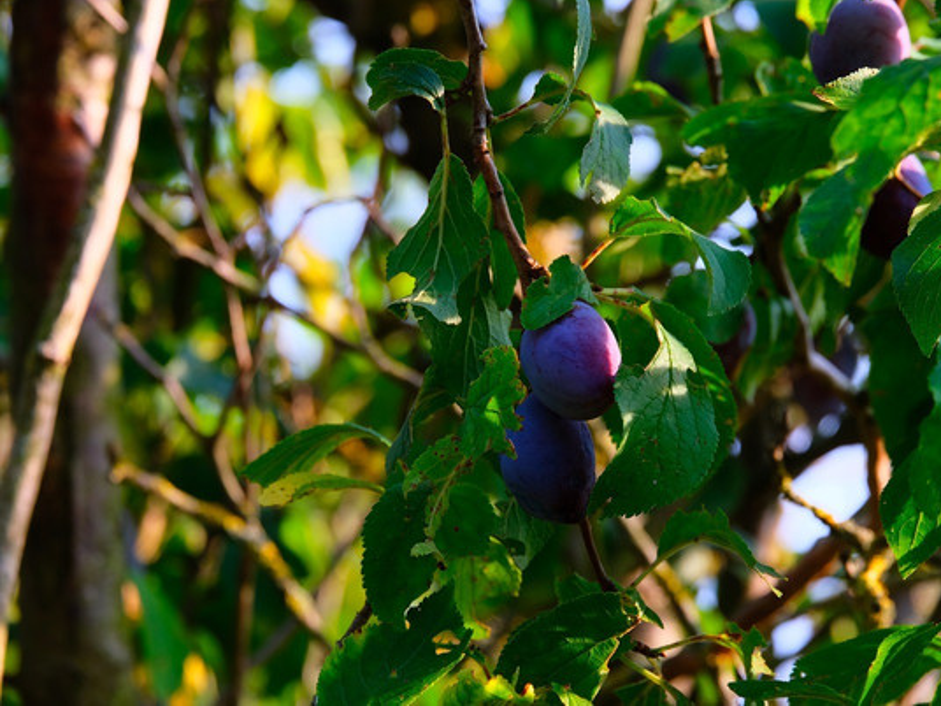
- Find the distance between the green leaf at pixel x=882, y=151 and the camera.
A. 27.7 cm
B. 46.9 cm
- B
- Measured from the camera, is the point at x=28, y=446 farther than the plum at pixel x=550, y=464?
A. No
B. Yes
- B
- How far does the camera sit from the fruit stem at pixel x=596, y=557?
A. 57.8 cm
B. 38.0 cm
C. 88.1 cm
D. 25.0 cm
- A
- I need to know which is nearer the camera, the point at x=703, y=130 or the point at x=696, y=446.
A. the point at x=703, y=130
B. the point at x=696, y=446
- B
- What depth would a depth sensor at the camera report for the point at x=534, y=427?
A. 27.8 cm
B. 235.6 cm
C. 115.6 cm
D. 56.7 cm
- D
